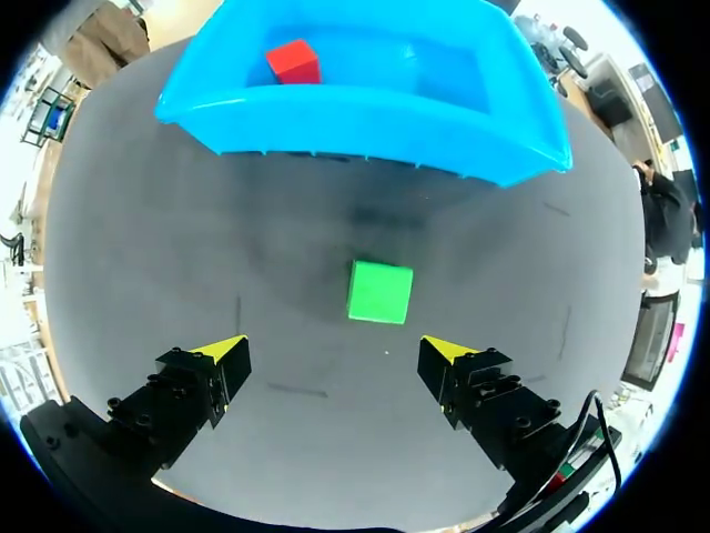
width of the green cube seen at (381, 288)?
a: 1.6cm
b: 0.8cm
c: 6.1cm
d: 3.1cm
d
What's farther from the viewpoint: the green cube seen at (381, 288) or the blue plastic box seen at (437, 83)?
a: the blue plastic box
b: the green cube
a
